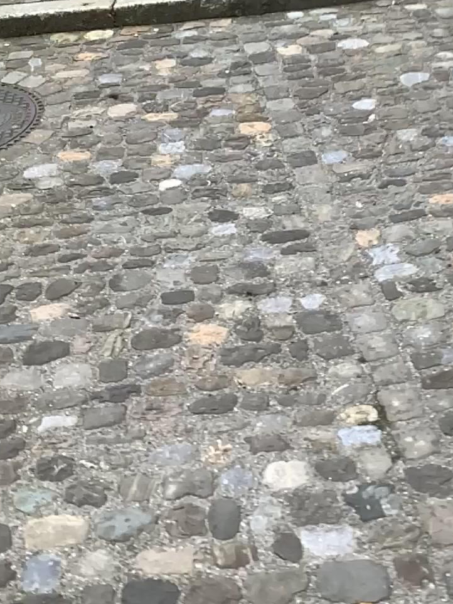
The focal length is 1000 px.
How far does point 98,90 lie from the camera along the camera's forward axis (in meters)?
3.49

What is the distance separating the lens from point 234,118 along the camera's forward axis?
3.21 m

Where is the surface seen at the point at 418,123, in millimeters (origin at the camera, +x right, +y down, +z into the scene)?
(595, -554, 3053)

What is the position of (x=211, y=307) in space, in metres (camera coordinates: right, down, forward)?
(-0.03, 0.01, 2.38)

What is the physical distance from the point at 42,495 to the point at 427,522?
719 mm

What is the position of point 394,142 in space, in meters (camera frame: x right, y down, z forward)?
(0.51, -0.48, 2.98)

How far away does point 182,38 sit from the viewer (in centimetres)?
381

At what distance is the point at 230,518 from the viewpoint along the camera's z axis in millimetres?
1851

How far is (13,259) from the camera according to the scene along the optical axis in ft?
8.61

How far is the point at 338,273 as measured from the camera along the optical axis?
245 cm

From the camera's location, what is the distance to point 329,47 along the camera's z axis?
11.8ft

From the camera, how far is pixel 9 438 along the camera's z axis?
206cm

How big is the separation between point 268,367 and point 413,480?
441mm

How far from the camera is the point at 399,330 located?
88.5 inches
